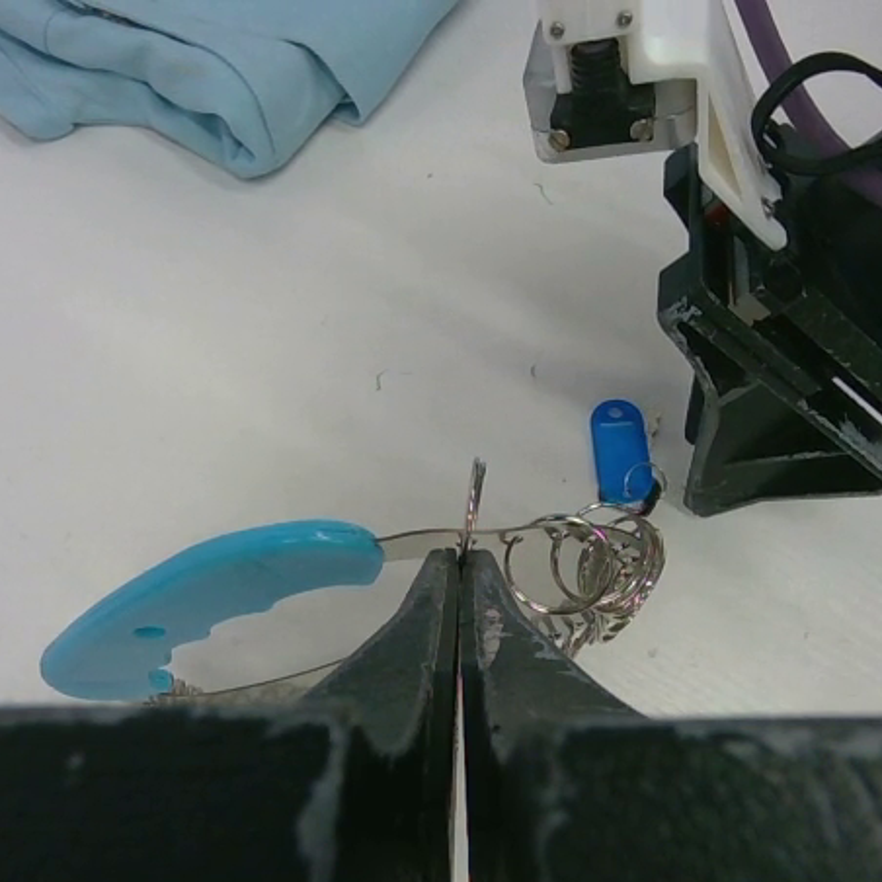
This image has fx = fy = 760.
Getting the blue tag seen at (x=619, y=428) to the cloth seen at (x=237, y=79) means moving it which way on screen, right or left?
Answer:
left
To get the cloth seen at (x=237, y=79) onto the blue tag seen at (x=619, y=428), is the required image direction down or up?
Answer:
down
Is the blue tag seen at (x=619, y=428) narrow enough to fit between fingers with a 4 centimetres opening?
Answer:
yes
